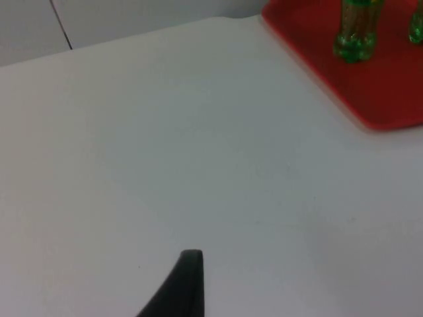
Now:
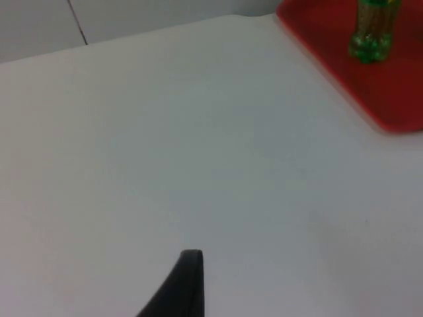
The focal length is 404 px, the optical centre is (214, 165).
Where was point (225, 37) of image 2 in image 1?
[211, 40]
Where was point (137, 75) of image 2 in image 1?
[124, 79]
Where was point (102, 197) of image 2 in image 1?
[91, 203]
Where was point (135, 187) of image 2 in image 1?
[123, 191]
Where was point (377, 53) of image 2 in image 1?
[362, 53]
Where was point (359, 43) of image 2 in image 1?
[344, 42]
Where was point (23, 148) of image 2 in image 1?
[10, 155]
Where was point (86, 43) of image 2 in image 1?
[72, 48]
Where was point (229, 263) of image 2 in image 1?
[219, 265]
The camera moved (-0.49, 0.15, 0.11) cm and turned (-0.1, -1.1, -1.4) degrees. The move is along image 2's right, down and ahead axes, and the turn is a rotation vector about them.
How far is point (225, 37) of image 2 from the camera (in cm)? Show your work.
Match in image 1: (211, 40)
Lens distortion: small
Without the rotation = (211, 40) rotated by (0.1, 1.1, 1.4) degrees = (222, 39)
Disparity in x = 222 - 225 = -3 px, too small to triangulate
Depth by eye ≈ 70.8 cm
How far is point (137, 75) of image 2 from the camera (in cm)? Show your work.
Match in image 1: (124, 79)
Lens distortion: small
Without the rotation = (124, 79) rotated by (0.1, 1.1, 1.4) degrees = (134, 77)
Disparity in x = 134 - 137 = -3 px, too small to triangulate
Depth by eye ≈ 66.2 cm
